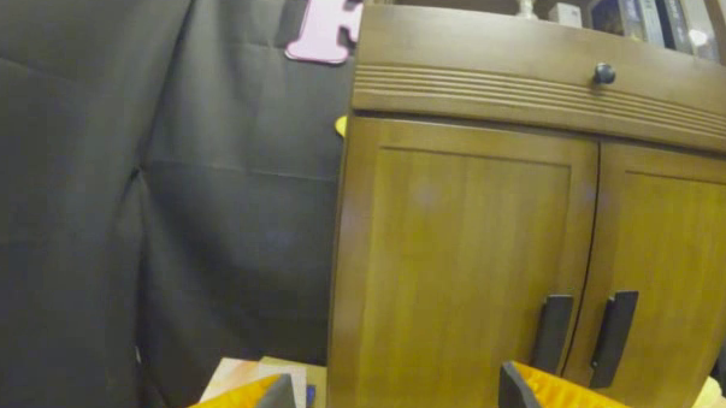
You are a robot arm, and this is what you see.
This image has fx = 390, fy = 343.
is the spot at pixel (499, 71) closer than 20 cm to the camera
No.
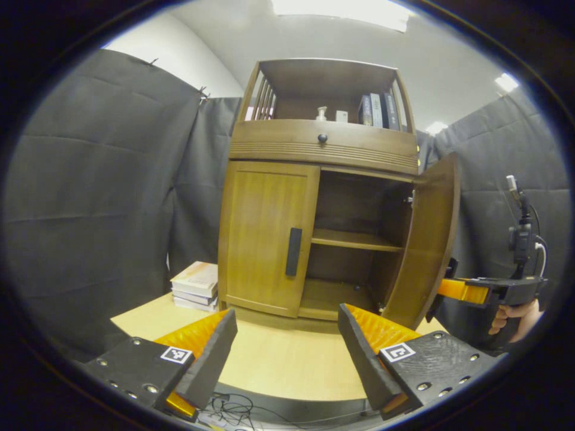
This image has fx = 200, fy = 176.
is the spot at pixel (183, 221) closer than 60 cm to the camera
No.
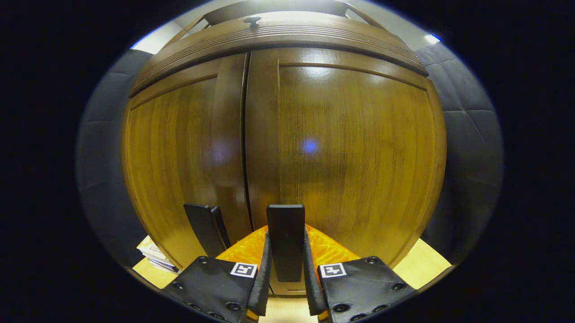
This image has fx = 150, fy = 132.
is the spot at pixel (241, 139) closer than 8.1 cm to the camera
No.
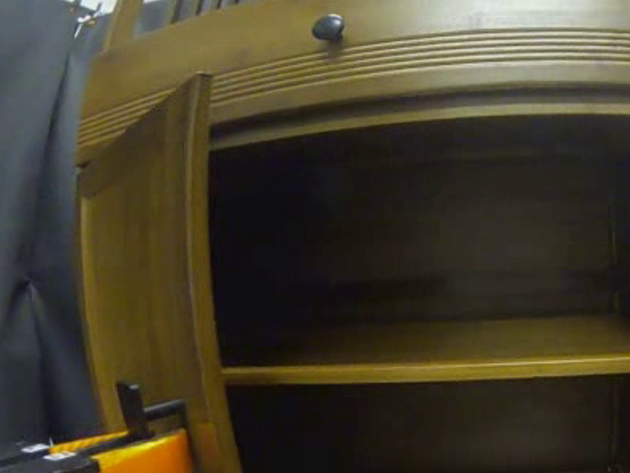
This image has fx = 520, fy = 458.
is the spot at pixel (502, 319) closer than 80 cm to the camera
Yes.
